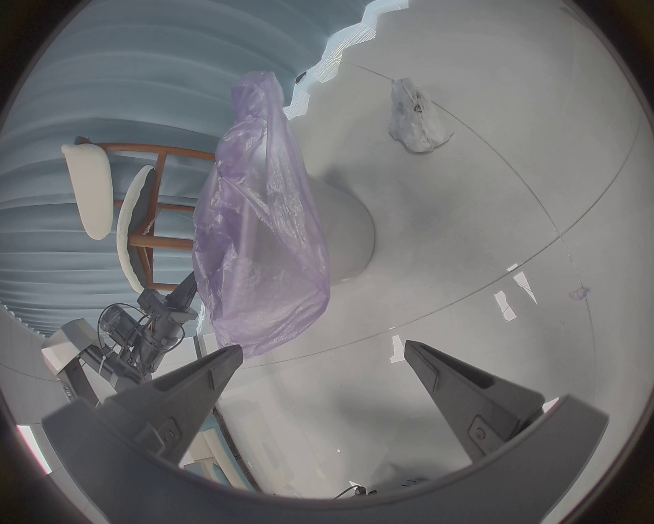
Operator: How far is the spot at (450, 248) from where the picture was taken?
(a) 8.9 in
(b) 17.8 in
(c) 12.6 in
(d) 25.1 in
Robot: a
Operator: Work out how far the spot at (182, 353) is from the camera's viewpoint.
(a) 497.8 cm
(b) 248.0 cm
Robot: b
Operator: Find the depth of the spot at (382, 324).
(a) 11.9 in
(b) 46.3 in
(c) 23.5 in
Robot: a
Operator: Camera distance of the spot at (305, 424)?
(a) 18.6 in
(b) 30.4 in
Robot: a
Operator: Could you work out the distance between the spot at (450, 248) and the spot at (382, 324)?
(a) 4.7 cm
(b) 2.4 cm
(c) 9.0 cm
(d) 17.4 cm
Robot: d
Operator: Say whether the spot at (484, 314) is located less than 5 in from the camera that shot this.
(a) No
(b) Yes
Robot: a
